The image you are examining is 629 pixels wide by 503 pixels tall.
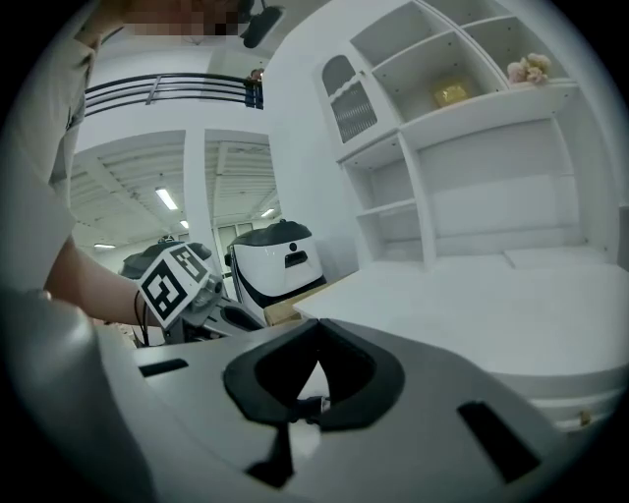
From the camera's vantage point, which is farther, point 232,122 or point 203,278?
point 232,122

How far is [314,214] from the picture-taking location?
3.955 feet

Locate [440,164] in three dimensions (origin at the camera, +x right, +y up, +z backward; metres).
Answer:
(0.530, 0.360, -0.485)

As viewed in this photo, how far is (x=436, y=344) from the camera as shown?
0.168 meters

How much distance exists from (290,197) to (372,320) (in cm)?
139.2

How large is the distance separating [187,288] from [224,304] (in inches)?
3.18

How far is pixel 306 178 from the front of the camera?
119.1 cm

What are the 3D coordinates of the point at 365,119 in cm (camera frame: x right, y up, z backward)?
(18.0, 49.3, -45.2)

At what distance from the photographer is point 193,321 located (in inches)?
4.90

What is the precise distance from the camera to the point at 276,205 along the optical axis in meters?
4.474

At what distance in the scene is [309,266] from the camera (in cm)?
94.6

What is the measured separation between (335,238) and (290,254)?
384 millimetres

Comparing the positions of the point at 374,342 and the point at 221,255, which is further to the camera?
the point at 221,255

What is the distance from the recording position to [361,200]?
25.70 inches

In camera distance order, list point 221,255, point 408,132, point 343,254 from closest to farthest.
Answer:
point 408,132 < point 343,254 < point 221,255

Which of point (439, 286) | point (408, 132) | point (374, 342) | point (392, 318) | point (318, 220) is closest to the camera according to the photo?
point (374, 342)

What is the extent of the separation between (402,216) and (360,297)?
1.641ft

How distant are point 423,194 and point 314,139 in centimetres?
94.7

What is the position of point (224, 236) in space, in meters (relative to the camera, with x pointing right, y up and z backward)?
(-3.057, 0.373, -4.384)

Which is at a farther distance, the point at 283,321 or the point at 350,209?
the point at 350,209

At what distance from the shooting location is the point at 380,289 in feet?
1.360

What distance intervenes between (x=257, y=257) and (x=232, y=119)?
1.739 m

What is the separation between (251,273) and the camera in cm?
80.5
